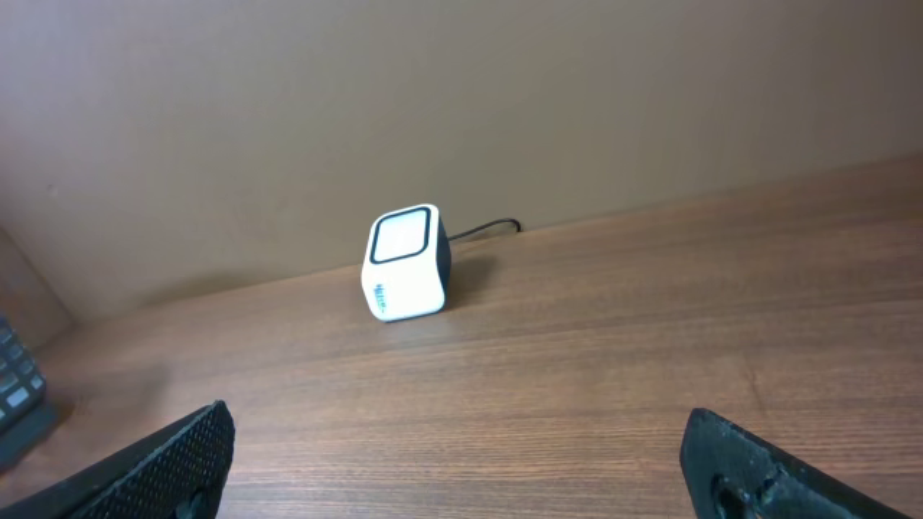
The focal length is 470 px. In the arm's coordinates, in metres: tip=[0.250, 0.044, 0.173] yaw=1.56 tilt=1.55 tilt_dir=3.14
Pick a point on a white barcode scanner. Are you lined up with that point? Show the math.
White barcode scanner: at (408, 254)
Spot straight below the gripper: below the picture
Error right in the picture ~ -0.096 m
Error up in the picture ~ 0.395 m
Picture right, in the arm's axes = (cos(yaw), sin(yaw)) = (cos(1.56), sin(1.56)) = (0.011, 1.000)
Picture up, in the arm's axes = (-sin(yaw), cos(yaw)) = (-1.000, 0.011)
Move = error right * picture right + error up * picture up = -0.096 * (0.011, 1.000) + 0.395 * (-1.000, 0.011) = (-0.396, -0.092) m
Target = tip + move = (0.250, 0.044) + (-0.396, -0.092) = (-0.146, -0.048) m
Length of the move = sqrt((-0.396)**2 + (-0.092)**2) = 0.407 m
Lined up (within 0.02 m)? 0.407 >= 0.02, so no
